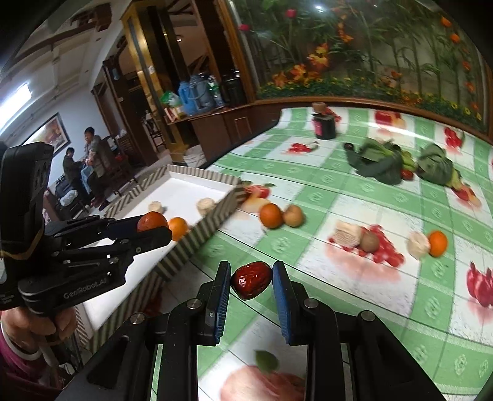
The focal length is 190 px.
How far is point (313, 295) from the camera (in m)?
0.17
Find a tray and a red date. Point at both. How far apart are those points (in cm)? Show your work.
Tray: at (197, 237), depth ~ 23.9 cm
Red date: at (251, 283), depth ~ 11.1 cm
Difference across the image ~ 6.9 cm
Depth difference = 23.9 - 11.1 = 12.8 cm
Total distance = sqrt(difference across the image**2 + depth difference**2) = sqrt(6.9**2 + 12.8**2) = 14.5 cm
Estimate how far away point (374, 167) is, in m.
0.26
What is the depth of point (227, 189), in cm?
31.5
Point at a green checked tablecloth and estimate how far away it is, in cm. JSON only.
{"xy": [323, 188], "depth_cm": 27.6}
